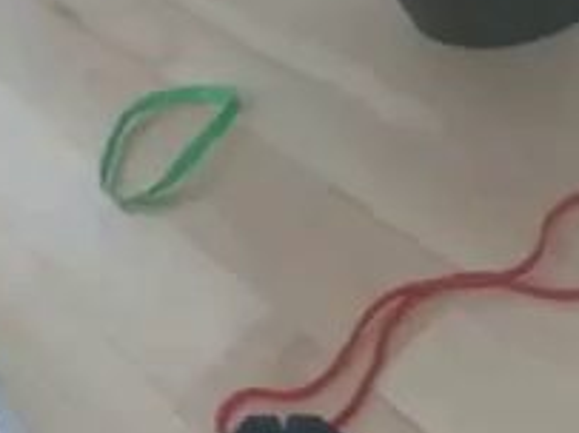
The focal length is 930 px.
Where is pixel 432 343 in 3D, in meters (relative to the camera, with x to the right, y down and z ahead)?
(0.043, 0.039, 0.285)

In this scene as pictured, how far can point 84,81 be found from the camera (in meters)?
0.433

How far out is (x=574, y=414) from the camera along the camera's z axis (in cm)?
25.7

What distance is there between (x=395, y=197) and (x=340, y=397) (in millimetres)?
79

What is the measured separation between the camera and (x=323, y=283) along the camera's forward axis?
313 mm

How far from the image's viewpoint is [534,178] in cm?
31.4

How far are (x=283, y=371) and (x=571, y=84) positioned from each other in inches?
5.58

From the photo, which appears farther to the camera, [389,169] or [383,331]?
[389,169]

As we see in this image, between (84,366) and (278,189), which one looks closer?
(84,366)

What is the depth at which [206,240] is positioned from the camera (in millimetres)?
343

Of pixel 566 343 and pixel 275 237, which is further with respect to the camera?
pixel 275 237

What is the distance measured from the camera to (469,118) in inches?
13.40

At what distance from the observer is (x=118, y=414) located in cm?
30.4

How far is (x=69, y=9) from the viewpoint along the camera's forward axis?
1.565ft

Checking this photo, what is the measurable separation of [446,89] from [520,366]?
122mm

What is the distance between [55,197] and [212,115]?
0.075 metres

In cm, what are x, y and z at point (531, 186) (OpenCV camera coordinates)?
(7.7, -0.9, 31.2)

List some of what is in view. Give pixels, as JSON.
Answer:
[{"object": "red band", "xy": [452, 283]}]
